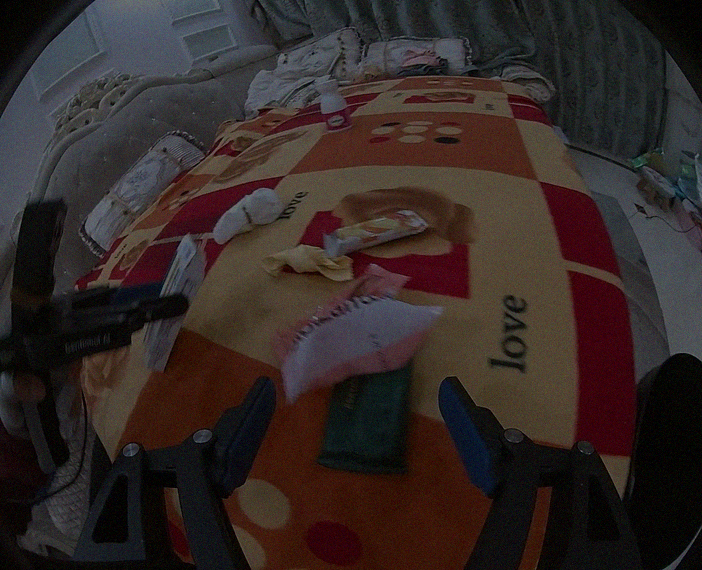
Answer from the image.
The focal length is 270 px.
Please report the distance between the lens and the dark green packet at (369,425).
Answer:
13.5 cm.
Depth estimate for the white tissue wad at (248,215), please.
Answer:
27.8 cm.
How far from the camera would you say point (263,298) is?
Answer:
22.4 cm.
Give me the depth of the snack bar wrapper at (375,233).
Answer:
21.2 cm.
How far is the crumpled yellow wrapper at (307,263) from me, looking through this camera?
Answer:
21.6 cm.
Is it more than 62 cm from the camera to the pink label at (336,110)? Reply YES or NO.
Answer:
NO.
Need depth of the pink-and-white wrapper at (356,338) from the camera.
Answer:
13.5 cm.
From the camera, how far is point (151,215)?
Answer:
63.1 cm.
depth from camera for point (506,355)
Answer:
14.5 cm.
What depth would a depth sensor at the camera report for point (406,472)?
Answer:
12.3 cm.
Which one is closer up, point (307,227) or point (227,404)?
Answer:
Point (227,404).
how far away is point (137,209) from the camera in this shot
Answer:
71.8 cm.
